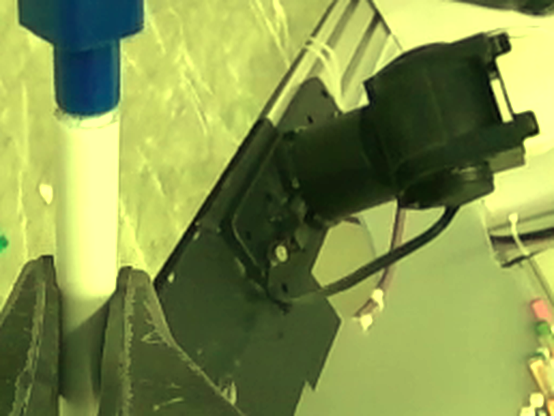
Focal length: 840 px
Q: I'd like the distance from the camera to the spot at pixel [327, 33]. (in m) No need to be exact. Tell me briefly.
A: Somewhere near 0.70 meters.
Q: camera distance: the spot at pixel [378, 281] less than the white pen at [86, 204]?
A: No
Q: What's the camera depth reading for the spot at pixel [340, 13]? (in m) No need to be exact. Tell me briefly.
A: About 0.73 meters from the camera.
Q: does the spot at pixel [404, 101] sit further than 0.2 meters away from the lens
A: Yes
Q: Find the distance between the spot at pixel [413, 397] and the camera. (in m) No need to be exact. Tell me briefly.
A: That's 0.61 meters.
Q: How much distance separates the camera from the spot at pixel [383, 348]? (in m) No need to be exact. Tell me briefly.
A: 0.60 meters.
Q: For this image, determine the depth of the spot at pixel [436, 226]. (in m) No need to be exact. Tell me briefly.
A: About 0.52 meters.
